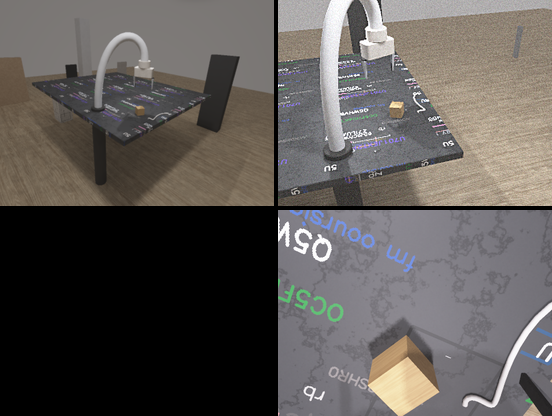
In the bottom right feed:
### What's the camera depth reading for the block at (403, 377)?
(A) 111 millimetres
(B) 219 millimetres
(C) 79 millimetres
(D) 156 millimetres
B

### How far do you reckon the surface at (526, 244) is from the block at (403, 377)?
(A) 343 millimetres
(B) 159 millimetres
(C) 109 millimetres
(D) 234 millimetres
B

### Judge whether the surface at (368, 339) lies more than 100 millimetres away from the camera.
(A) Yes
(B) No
A

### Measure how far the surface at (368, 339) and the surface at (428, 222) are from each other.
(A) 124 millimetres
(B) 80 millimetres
A

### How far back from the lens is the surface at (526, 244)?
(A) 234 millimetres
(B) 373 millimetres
A

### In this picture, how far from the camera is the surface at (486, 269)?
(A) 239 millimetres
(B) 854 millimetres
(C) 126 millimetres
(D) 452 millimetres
A

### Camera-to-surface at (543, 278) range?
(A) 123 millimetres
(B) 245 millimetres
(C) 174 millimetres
B

